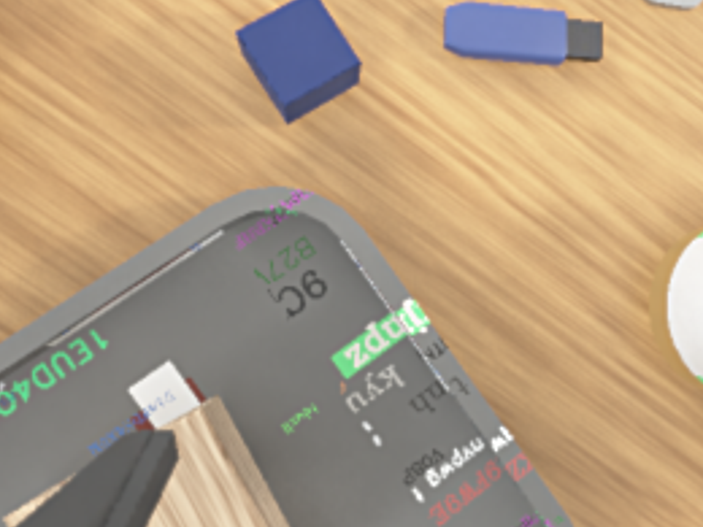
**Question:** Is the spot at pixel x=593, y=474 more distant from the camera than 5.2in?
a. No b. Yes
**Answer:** b

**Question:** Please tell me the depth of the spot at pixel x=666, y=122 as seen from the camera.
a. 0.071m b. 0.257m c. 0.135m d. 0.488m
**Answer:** b

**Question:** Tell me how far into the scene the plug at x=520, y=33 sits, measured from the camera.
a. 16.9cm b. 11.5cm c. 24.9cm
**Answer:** c

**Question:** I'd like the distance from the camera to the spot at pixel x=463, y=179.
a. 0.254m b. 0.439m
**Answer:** a

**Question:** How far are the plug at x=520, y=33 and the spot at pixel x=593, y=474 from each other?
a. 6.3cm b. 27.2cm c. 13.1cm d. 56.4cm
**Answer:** c

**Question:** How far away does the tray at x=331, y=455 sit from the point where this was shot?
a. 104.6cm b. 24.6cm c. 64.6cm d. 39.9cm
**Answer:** b

